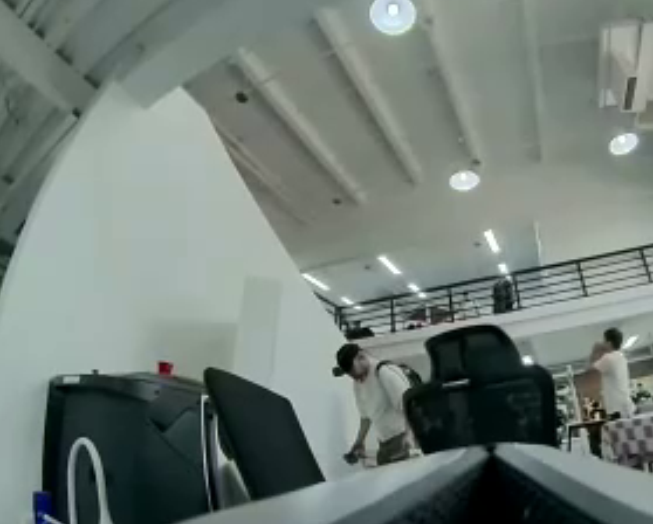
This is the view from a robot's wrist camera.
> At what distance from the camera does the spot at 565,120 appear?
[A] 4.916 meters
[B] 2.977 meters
A
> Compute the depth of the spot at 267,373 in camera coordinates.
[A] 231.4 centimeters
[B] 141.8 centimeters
A
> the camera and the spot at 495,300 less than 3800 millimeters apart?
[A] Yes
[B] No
B
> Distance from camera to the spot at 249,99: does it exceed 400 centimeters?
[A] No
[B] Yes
B
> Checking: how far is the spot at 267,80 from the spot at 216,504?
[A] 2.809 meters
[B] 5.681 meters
B
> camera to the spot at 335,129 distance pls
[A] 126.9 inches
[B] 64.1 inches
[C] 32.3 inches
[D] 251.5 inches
D
